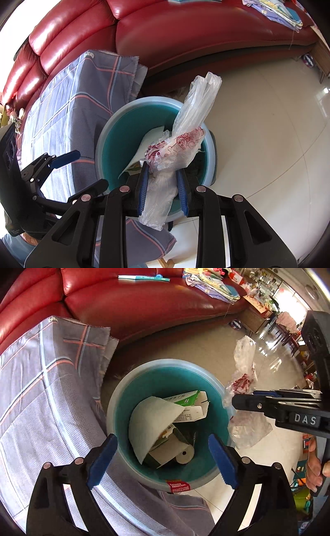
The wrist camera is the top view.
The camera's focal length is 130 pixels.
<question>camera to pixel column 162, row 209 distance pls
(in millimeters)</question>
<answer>92 mm</answer>
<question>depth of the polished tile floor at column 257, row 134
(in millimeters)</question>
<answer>534 mm</answer>
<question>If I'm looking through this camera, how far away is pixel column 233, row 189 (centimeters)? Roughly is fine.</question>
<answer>50 cm</answer>
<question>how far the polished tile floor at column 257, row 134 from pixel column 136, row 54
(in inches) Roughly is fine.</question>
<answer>27 in</answer>
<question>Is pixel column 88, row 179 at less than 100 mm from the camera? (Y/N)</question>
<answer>N</answer>
